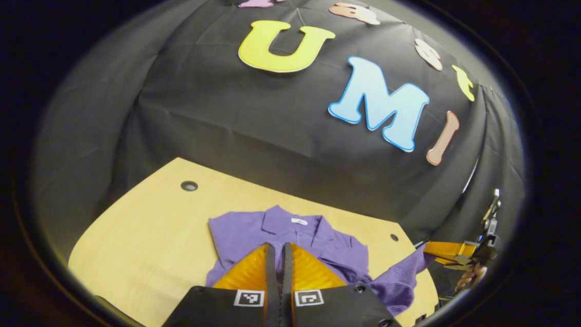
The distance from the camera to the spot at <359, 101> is 20 in.
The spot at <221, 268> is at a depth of 9 in.
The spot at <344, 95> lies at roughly 20 in from the camera.
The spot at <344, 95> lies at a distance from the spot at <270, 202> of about 20 in.
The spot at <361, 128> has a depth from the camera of 22 in.
